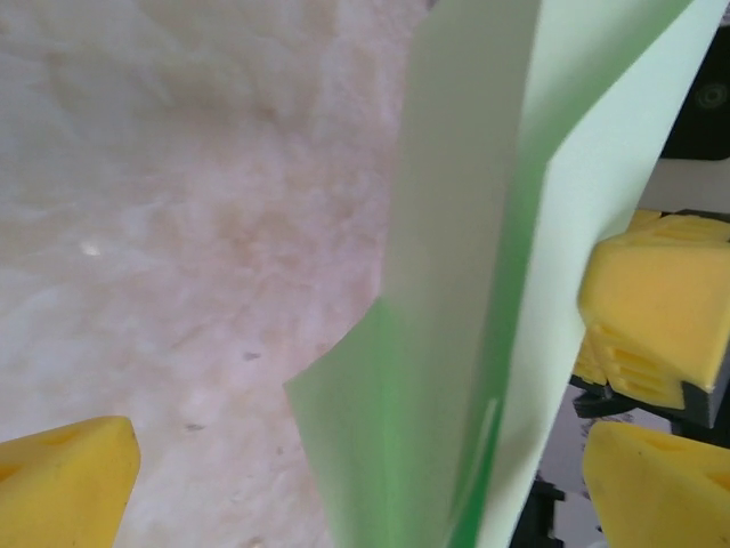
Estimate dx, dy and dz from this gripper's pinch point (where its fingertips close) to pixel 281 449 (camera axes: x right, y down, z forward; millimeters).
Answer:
(-50, 77, 197)

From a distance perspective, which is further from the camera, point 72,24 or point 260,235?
point 260,235

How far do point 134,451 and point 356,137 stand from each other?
34.5 centimetres

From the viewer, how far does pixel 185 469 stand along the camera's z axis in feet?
0.72

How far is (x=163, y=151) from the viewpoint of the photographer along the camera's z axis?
0.21 metres

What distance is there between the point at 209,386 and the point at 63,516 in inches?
6.63

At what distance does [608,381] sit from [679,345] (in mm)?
38

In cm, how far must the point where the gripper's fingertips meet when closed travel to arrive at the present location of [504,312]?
4.0

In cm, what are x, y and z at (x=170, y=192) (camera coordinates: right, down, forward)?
(-9.1, -4.1, 21.6)

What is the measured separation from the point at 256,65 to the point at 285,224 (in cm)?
9.9

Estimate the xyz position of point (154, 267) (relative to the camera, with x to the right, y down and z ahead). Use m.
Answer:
(-0.094, -0.005, 0.208)

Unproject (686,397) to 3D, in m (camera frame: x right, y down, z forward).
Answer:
(0.078, 0.028, 0.105)

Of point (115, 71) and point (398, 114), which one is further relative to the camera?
point (398, 114)

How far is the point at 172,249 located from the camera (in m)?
0.22

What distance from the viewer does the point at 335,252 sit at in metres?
0.36

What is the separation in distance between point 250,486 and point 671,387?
0.759 ft

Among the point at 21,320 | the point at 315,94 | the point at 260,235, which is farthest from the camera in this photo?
the point at 315,94

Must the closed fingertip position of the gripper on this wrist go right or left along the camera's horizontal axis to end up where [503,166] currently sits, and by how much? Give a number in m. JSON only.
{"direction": "right", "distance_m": 0.025}

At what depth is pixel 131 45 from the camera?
7.80 inches

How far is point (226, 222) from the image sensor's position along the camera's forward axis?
0.25m

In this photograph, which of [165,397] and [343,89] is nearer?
[165,397]

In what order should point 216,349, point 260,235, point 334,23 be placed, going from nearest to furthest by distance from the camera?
point 216,349 → point 260,235 → point 334,23

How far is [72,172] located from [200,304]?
0.09 m

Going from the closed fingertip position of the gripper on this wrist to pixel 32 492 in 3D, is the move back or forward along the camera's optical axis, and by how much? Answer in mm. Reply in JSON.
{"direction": "back", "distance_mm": 28}

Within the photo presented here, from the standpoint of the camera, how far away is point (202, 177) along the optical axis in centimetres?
23.5

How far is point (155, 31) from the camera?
0.687 feet

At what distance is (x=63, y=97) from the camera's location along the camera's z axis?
0.562 ft
